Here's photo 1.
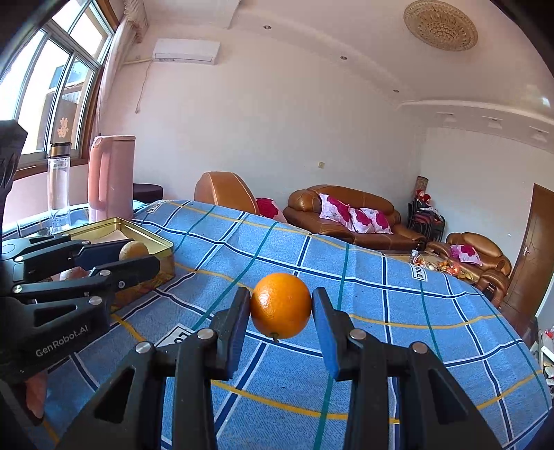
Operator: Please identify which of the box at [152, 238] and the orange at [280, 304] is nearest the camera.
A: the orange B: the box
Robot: A
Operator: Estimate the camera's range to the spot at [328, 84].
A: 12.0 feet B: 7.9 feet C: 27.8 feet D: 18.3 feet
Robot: B
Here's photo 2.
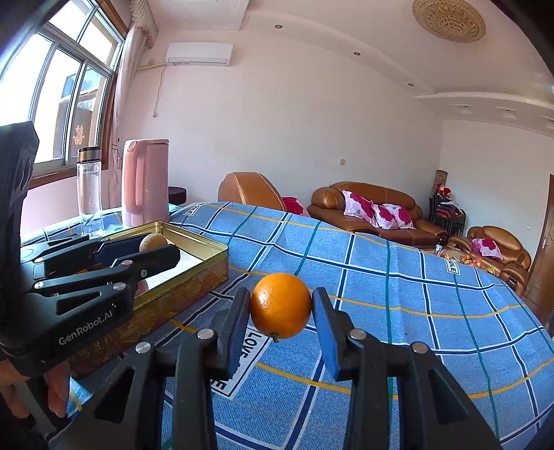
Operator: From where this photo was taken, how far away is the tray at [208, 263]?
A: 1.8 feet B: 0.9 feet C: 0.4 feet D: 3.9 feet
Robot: B
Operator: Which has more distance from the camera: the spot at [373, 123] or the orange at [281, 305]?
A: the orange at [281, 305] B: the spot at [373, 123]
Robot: B
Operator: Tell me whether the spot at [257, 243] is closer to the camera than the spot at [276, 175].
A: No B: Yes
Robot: B
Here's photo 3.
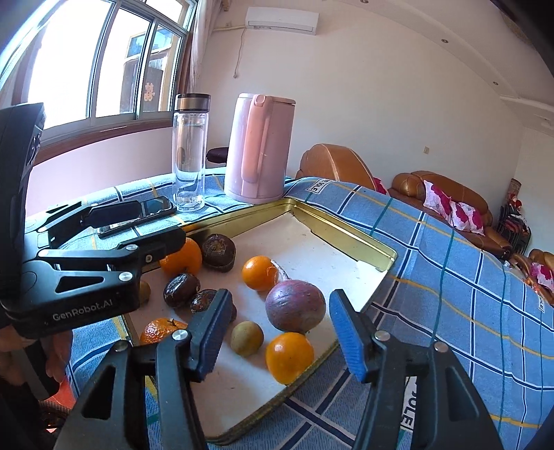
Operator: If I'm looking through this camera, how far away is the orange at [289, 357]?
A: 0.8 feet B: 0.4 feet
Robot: B
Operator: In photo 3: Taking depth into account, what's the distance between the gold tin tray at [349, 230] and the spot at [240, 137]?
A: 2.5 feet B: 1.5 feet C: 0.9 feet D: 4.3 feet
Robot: C
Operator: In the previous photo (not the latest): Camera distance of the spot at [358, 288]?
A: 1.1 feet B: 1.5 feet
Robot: A
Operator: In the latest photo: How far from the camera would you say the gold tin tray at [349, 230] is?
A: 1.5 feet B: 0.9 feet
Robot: B
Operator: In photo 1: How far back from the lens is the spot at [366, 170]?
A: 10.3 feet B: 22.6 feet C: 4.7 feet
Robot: A
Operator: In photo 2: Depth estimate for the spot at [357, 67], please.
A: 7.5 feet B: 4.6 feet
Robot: A
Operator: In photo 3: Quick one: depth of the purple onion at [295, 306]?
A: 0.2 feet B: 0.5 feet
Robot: B
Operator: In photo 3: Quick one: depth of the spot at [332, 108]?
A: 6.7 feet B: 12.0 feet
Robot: A
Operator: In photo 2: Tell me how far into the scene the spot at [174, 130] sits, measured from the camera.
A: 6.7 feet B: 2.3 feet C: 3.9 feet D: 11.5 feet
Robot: A
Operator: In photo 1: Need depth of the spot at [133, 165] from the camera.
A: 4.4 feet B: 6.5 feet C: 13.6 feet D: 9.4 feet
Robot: B
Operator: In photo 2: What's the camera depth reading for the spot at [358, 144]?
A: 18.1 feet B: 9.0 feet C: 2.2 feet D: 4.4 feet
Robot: B
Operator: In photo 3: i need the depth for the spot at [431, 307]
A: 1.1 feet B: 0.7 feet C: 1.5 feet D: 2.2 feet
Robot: B
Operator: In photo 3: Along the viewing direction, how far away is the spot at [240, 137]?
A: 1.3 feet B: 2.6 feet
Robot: A
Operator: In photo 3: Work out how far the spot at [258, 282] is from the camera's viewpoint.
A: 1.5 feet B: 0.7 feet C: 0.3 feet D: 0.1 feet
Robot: B
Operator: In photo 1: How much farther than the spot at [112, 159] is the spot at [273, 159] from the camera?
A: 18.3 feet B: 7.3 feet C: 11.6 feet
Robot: B
